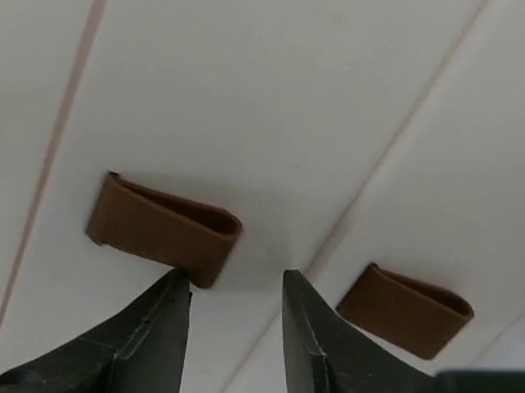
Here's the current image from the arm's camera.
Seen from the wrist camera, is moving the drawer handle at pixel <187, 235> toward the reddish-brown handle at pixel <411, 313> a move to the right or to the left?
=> right
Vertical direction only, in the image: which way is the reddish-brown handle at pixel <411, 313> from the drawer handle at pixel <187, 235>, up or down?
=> down
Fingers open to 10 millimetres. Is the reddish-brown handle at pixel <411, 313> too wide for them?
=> Yes.
